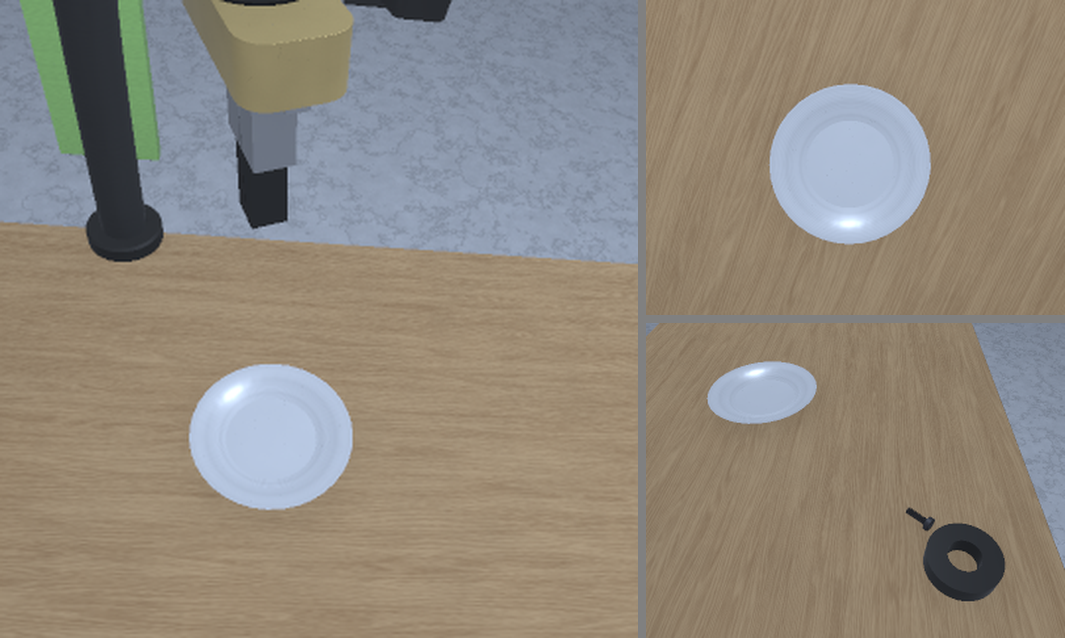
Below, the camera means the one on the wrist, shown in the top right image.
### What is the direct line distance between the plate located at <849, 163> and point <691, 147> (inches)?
Approximately 6.3 in.

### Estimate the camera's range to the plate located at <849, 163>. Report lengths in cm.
Approximately 42.1 cm.

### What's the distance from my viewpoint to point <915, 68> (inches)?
Approximately 16.4 in.

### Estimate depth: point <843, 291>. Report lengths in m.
Approximately 0.443 m.

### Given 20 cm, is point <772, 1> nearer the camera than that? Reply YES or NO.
NO.

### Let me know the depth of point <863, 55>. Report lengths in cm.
Approximately 41.3 cm.

